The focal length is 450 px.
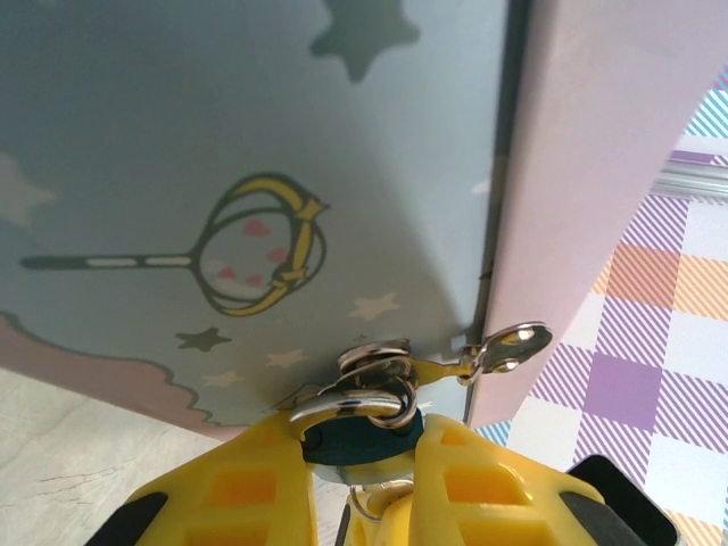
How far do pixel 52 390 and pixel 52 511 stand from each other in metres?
0.044

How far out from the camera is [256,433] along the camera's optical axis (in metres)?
0.077

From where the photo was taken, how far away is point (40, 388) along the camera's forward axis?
0.427 ft

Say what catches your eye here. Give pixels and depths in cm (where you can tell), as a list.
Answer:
- pale blue tin (229, 170)
- silver shackle (350, 398): 7.1 cm

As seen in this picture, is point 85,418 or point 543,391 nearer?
point 85,418

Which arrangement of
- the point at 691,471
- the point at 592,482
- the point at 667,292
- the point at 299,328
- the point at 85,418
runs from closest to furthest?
the point at 299,328 < the point at 85,418 < the point at 592,482 < the point at 691,471 < the point at 667,292

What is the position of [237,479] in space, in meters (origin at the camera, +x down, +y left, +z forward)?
(0.031, 0.018, 0.066)

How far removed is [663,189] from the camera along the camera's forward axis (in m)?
0.680

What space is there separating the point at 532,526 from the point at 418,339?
0.095 ft

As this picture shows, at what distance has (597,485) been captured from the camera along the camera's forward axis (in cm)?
17.8

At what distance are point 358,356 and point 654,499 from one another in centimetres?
69.4

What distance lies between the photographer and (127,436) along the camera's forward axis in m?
0.167

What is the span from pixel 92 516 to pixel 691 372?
2.346 feet

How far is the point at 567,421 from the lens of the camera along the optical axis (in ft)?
2.058

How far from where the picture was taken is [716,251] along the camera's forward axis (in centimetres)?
64.6

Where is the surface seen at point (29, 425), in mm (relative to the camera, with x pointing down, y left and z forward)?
(44, 96, 129)

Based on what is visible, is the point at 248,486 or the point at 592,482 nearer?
the point at 248,486

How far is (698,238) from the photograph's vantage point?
0.658m
